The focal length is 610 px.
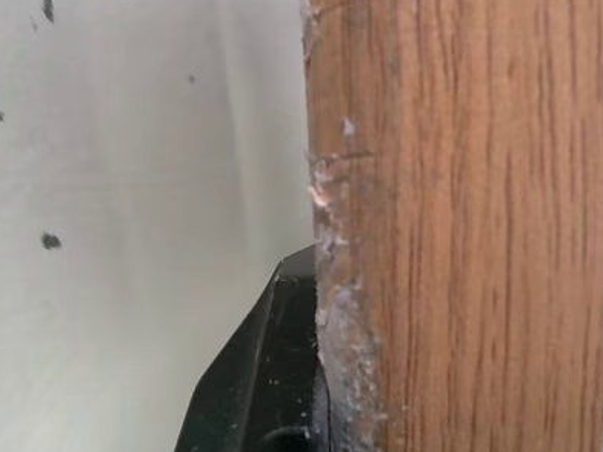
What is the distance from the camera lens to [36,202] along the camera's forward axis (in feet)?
0.461

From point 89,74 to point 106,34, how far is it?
13 millimetres

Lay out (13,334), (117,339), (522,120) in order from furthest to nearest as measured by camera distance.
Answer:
1. (117,339)
2. (13,334)
3. (522,120)

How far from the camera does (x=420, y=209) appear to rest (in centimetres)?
5.3

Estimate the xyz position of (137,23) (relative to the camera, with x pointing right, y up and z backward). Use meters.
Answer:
(-0.045, 0.056, -0.175)

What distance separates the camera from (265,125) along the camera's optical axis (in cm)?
24.9

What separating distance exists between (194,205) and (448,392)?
15.5cm

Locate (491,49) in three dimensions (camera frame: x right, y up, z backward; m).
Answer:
(0.017, 0.016, -0.052)

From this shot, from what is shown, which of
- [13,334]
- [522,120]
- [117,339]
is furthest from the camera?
[117,339]

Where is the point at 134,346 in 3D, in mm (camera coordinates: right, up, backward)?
(-45, -33, -171)

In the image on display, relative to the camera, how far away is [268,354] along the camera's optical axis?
0.069 metres

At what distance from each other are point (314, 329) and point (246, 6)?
19.3 centimetres

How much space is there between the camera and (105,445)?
0.516ft

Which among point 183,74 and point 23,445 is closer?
point 23,445

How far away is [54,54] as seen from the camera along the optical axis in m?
0.146

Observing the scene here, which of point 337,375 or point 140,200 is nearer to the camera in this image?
point 337,375

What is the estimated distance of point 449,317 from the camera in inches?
2.11

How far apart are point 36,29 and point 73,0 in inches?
0.61

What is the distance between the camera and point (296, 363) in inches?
2.62

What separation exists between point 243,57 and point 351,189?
189mm

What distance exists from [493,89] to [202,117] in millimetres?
163

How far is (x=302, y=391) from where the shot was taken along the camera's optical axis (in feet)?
0.208

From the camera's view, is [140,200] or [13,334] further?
[140,200]
